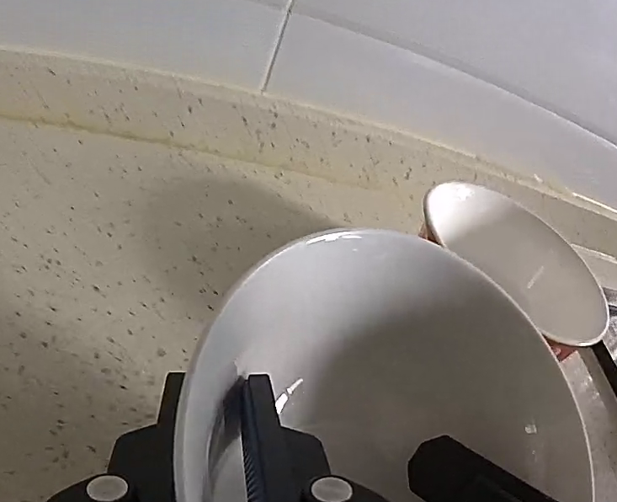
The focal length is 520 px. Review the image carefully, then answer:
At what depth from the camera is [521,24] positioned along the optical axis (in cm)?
29.6

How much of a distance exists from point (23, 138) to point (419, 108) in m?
0.24

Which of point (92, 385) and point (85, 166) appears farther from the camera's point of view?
point (85, 166)

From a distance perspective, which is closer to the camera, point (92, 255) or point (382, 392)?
point (382, 392)

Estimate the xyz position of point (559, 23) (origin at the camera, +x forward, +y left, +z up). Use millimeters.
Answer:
(298, -176, 149)

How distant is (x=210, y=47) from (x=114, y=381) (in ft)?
0.64

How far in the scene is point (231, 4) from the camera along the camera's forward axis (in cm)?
26.3

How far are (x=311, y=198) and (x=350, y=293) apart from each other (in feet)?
0.57

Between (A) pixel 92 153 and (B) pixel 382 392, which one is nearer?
(B) pixel 382 392

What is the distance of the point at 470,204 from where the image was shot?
0.26m

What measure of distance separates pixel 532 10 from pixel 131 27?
250mm

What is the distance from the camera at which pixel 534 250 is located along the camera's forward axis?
26.2cm

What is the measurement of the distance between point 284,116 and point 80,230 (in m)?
0.14

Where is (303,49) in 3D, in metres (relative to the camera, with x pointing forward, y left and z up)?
(0.288, 0.000, 0.117)

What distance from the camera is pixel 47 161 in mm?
244

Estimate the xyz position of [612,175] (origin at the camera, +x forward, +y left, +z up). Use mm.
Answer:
(388, -265, 62)

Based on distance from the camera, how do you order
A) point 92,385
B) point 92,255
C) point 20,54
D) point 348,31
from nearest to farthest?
point 92,385
point 92,255
point 20,54
point 348,31

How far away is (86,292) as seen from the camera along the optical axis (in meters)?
0.19

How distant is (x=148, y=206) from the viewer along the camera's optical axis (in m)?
0.25

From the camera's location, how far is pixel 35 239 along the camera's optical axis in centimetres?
20.2

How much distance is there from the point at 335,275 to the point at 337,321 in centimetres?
1.4

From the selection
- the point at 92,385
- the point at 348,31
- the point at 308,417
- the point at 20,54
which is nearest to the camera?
the point at 308,417

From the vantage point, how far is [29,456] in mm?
134
